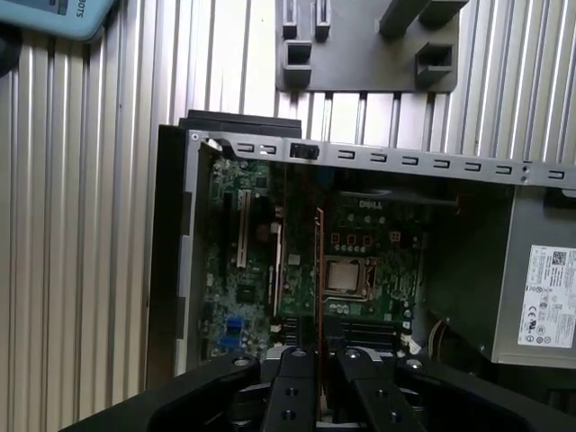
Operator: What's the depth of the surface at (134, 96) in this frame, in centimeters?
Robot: 40.1 centimeters.
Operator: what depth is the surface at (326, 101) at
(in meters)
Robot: 0.405 meters.
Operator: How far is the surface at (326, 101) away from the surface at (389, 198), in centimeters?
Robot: 19.0 centimeters.
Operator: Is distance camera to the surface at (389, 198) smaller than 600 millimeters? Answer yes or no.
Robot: Yes.
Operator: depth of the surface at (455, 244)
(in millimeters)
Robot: 347 millimeters.
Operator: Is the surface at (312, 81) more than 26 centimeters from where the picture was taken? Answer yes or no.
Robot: Yes.
